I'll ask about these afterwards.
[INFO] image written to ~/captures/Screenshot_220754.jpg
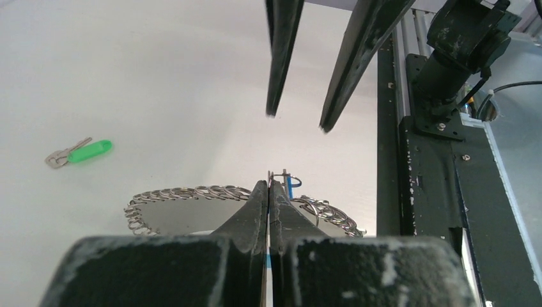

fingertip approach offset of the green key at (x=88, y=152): 129 mm.
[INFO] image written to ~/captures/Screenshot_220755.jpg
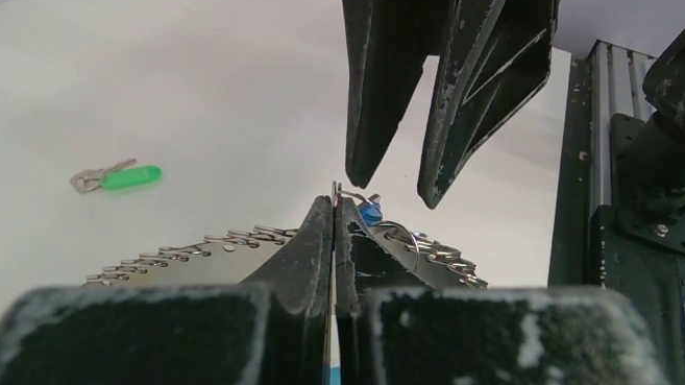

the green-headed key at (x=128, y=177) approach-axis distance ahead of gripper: 144 mm.
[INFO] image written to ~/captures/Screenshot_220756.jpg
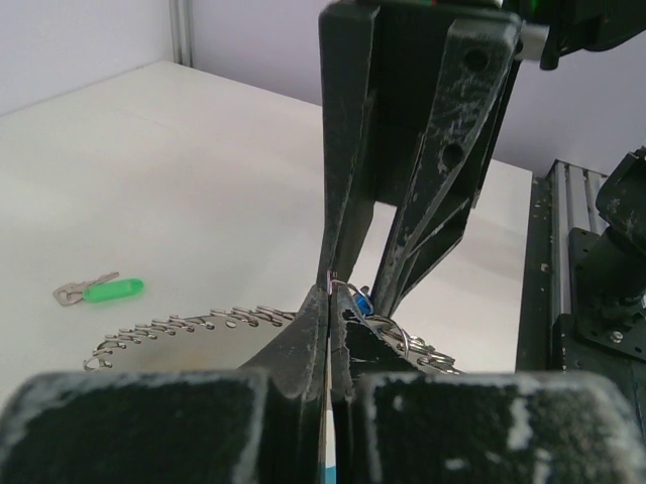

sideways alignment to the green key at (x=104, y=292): Left 197 mm.
